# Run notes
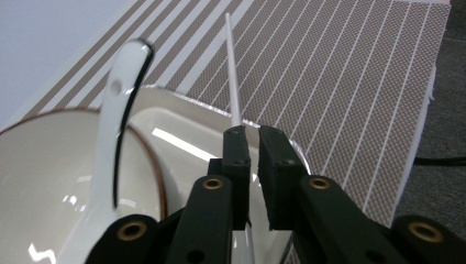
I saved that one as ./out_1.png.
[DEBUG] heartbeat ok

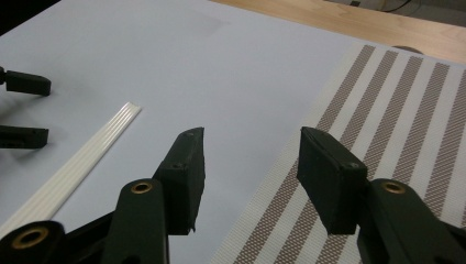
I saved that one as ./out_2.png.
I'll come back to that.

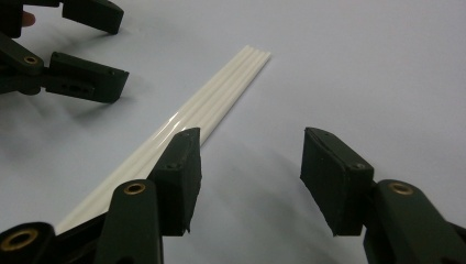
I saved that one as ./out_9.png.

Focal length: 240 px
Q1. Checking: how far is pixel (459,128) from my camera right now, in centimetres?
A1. roughly 11.9 centimetres

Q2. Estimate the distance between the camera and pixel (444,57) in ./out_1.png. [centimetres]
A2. roughly 93.1 centimetres

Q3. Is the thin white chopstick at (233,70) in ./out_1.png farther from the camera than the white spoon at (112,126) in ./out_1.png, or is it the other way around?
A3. the thin white chopstick

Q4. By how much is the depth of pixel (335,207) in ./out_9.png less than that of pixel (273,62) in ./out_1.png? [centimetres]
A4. 11.5 centimetres

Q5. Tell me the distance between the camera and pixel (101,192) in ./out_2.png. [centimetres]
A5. roughly 21.0 centimetres

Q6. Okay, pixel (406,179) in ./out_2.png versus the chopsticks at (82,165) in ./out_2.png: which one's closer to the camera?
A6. pixel (406,179) in ./out_2.png

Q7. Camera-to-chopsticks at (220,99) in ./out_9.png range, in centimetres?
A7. roughly 14.6 centimetres

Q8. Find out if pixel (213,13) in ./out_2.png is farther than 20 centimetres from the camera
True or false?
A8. true

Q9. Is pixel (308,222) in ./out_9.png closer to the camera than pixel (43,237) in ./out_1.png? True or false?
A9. true

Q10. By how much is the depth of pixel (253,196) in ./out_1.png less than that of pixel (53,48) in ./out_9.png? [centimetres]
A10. 7.3 centimetres

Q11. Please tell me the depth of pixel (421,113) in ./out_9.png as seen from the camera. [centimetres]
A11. roughly 12.6 centimetres

